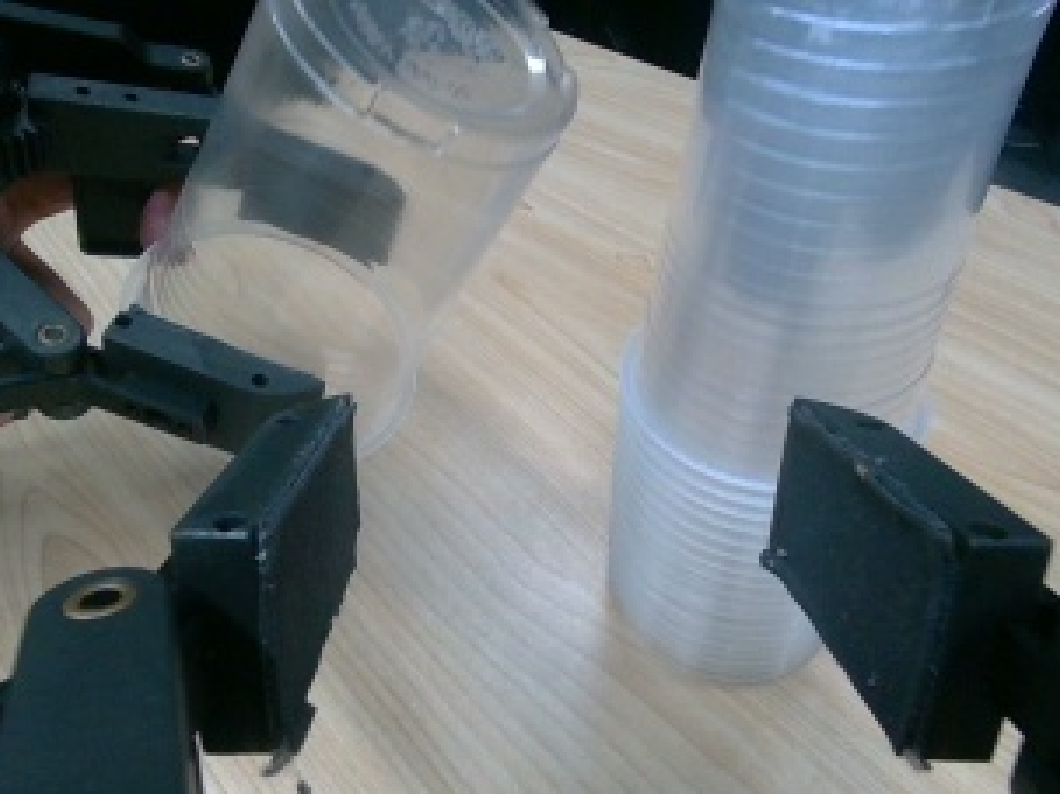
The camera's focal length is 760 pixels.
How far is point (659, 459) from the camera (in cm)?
17.8
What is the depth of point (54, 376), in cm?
13.4
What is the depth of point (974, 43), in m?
0.111
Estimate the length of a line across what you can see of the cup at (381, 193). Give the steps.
Physical size ≈ 4.9 cm
Endpoints: (223, 104), (482, 250)
Apparent size = sqrt((482 - 223)^2 + (250 - 104)^2) = 297 px
